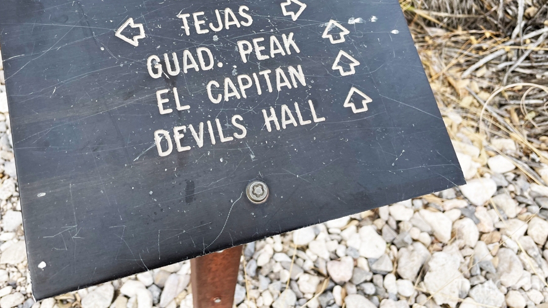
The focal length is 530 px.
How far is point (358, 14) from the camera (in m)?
0.599
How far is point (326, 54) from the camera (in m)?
0.577
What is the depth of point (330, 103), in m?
0.560
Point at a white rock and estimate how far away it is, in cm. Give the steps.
Location: (508, 267)
Edges: (506, 248), (511, 285)
Size in pixels = √((511 - 506)² + (285 - 248)²) = 37 px
True size ≈ 5.5 cm
Depth = focal length × true size / size in pixels = 530 × 5.5 / 37 = 78.8 cm
